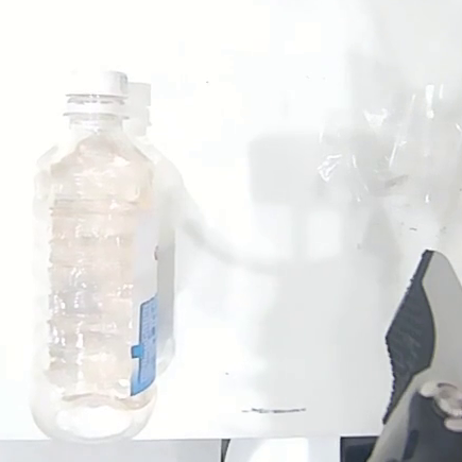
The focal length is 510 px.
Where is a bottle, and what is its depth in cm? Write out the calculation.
Pixel: (92, 185)
Opposite edges: (93, 439), (98, 74)
Apparent size = √((98 − 93)² + (439 − 74)²) = 365 px
Real size ≈ 17.3 cm
Distance = focal length × real size ÷ apparent size = 510 × 17.3 ÷ 365 = 24.2 cm
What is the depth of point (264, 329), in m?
0.293
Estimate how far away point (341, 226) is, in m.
0.277
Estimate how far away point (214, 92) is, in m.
0.270
